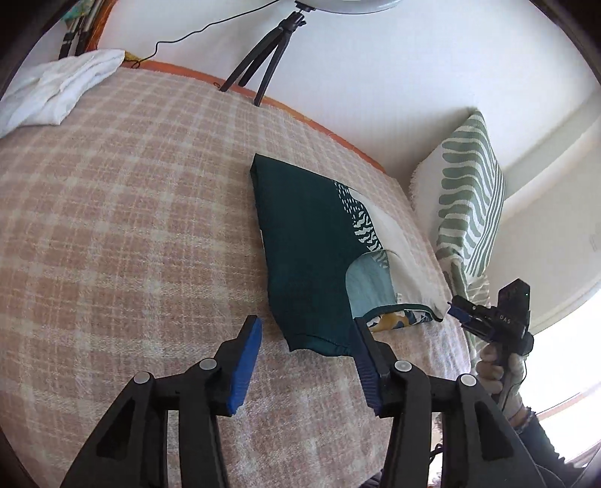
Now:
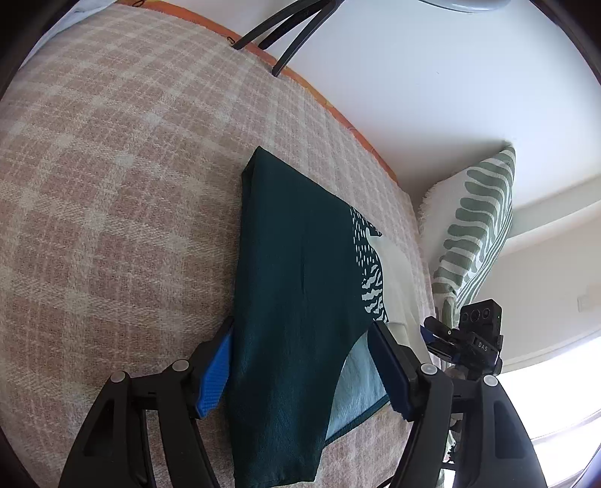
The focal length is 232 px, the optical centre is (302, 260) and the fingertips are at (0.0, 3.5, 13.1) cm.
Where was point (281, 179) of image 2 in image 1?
[275, 167]
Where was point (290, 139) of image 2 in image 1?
[278, 148]
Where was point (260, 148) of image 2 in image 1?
[258, 154]
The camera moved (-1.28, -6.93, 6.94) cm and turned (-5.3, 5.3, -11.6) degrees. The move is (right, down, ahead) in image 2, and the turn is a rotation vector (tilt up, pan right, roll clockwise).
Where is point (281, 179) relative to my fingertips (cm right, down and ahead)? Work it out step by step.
Same point in image 1: (275, 167)
Lens distortion: too large to triangulate
Depth ≈ 15.9 cm
Right of the camera ≈ -1.5 cm
Down from the camera ≈ -5.8 cm
Offset = (right, down, depth) − fingertips = (-1.5, -5.8, 15.9) − (0.0, 3.5, 13.1) = (-1.5, -9.3, 2.8) cm
Between the fingers? no
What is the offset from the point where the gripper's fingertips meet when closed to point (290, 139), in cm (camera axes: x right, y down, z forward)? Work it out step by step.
Same point in image 1: (278, 148)
Lens distortion: too large to triangulate
Depth ≈ 21.5 cm
Right of the camera ≈ -1.2 cm
Down from the camera ≈ -12.4 cm
Offset = (right, down, depth) − fingertips = (-1.2, -12.4, 21.5) − (0.0, 3.5, 13.1) = (-1.2, -15.9, 8.4) cm
Between the fingers? no
